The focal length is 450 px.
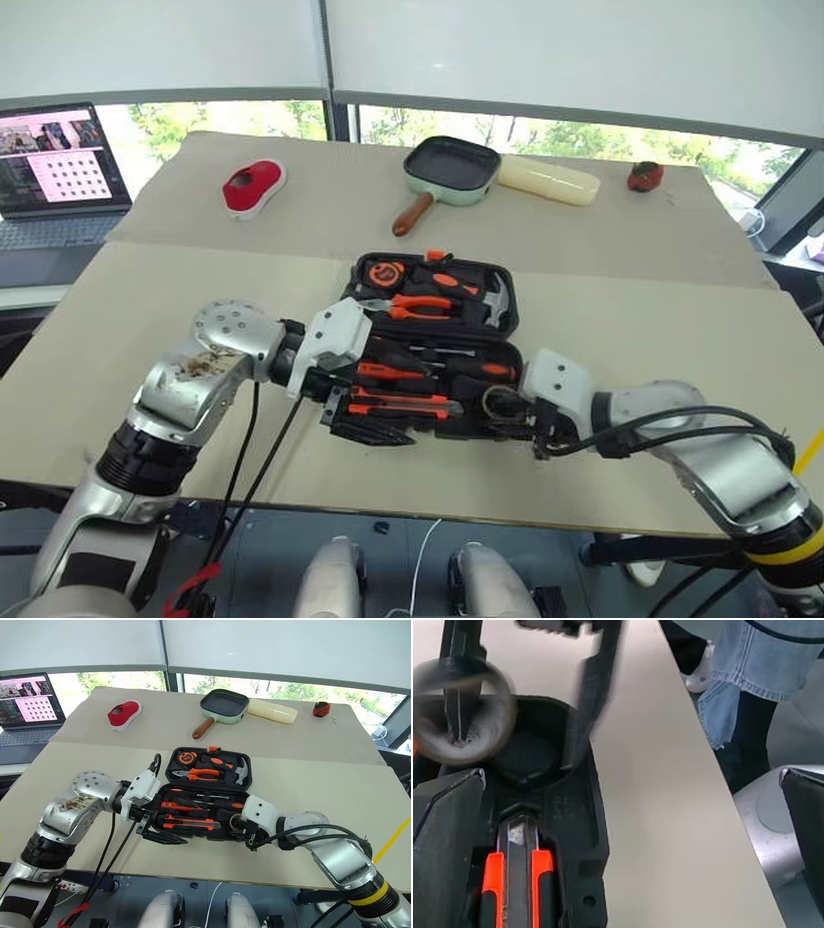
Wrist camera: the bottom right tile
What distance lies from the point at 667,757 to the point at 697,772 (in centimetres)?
1.9

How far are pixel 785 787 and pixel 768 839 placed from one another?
12.44 inches

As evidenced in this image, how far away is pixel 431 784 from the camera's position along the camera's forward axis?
85 mm

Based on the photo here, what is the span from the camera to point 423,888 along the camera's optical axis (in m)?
0.07

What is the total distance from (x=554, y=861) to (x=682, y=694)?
157 mm

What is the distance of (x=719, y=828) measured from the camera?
22.7 centimetres

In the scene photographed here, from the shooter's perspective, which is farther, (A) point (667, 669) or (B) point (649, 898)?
(A) point (667, 669)

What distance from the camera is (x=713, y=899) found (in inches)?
7.93

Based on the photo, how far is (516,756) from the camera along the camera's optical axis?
22.3 centimetres

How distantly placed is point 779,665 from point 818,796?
84.3 cm

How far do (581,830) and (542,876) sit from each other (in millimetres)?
26

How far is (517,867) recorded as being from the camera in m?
0.18

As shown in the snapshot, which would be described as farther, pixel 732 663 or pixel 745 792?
pixel 732 663

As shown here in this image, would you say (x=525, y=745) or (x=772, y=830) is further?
(x=772, y=830)

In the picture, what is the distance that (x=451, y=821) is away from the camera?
82 millimetres

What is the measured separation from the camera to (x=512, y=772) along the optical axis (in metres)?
0.22

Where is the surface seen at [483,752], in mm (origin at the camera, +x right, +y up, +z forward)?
(-63, 10, 204)

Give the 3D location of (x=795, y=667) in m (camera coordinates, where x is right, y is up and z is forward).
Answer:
(0.340, 0.205, 0.861)

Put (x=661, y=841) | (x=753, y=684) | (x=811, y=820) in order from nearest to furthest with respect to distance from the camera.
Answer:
(x=811, y=820)
(x=661, y=841)
(x=753, y=684)

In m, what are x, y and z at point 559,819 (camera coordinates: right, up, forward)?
(-0.026, -0.020, 0.198)

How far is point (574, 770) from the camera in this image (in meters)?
0.21

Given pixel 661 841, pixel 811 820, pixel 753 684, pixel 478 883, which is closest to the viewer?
pixel 811 820

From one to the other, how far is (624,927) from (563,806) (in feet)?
0.19
